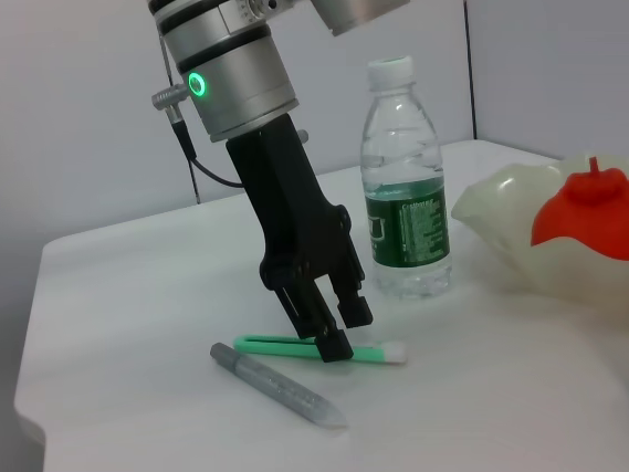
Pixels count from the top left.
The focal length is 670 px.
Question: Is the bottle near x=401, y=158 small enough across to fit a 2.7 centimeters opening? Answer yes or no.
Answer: No.

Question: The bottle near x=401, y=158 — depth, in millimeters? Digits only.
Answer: 476

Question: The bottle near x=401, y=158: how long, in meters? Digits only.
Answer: 0.176

